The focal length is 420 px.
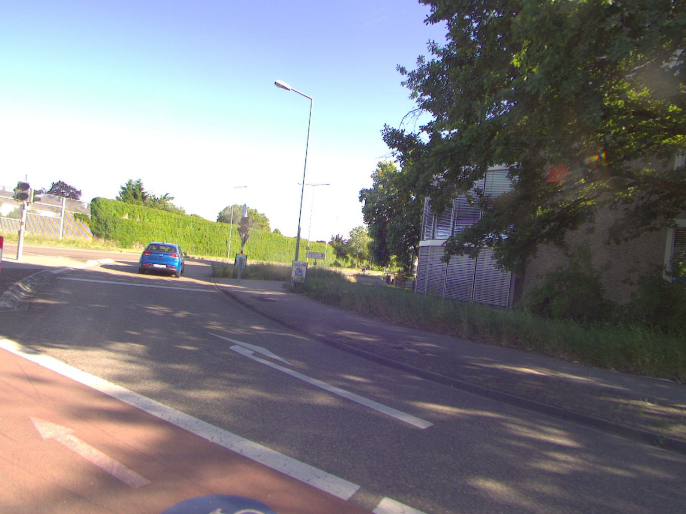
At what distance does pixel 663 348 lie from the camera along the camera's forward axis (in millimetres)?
8884

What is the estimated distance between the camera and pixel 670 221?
48.3 ft

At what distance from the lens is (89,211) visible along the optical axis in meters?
50.6

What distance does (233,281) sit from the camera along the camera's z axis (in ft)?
68.0

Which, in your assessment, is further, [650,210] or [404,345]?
[650,210]

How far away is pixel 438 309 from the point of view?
1105 cm

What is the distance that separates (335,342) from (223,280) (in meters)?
13.8

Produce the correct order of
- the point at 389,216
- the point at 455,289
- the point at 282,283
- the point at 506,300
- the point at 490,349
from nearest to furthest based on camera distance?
the point at 490,349 → the point at 506,300 → the point at 455,289 → the point at 282,283 → the point at 389,216

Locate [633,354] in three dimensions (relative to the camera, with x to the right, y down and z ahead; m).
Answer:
(5.96, 1.93, 8.82)

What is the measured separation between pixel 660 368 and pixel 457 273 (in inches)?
434

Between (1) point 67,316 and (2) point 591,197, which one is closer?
(1) point 67,316

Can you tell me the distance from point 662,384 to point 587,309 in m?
4.55

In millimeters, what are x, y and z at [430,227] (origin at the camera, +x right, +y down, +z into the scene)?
(5210, -1709, 25550)

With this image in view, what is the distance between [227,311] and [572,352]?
830 centimetres

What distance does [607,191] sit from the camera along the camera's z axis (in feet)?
29.8

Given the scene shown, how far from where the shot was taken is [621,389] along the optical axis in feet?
22.6

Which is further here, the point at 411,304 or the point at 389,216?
the point at 389,216

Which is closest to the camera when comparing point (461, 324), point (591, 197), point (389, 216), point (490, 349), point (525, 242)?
point (490, 349)

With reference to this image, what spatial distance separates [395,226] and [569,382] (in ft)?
81.8

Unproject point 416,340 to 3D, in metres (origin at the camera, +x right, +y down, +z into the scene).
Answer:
(1.62, 1.78, 9.35)

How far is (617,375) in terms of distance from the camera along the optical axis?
26.5 feet

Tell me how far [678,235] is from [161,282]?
2072cm

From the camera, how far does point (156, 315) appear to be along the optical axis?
9178 mm
